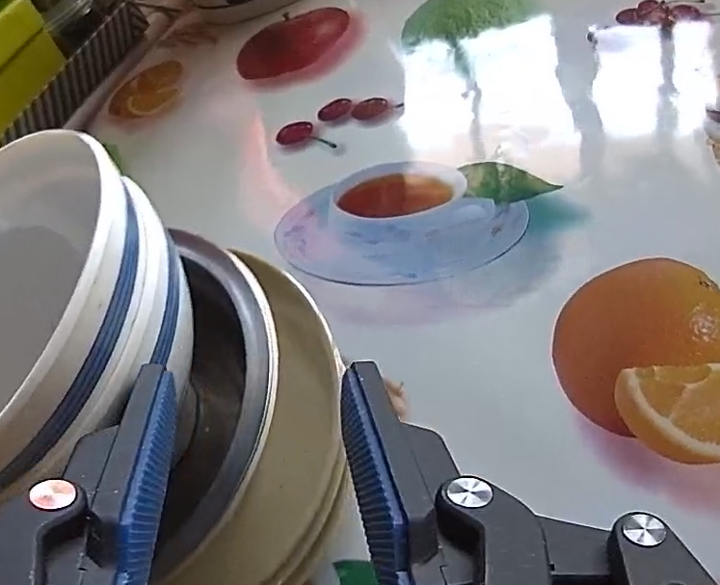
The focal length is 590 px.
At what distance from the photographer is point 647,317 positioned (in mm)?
181

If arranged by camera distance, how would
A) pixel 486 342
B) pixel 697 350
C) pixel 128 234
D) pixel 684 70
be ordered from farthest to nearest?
pixel 684 70, pixel 486 342, pixel 697 350, pixel 128 234

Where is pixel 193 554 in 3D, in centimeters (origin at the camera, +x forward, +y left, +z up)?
(13.1, 3.8, -6.5)

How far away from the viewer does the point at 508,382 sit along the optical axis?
18.7cm

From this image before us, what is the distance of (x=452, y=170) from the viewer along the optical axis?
25.1 centimetres

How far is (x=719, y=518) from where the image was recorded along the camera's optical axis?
13.7 cm

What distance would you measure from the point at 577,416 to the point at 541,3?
0.798 feet

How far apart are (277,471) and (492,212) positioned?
12.9 centimetres

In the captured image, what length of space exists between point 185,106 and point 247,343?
26.6 centimetres

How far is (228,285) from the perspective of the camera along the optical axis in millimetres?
165

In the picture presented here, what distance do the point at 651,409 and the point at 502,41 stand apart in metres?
0.21

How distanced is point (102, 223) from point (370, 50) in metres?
0.26

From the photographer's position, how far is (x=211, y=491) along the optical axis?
13.6 cm

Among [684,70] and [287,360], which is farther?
[684,70]

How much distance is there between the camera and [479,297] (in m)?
0.21

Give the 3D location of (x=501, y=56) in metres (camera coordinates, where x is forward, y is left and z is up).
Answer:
(0.286, -0.078, 0.119)

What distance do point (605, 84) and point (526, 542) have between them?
0.775 ft

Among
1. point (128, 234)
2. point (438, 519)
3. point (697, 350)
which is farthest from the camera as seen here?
point (697, 350)

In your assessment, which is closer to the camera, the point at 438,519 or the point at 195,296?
the point at 438,519

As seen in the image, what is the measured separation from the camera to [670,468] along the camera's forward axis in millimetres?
151

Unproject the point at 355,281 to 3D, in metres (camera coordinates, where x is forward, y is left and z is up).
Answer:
(0.232, 0.002, 0.004)

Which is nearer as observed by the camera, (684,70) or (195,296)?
(195,296)

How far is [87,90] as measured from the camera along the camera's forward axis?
1.478 ft
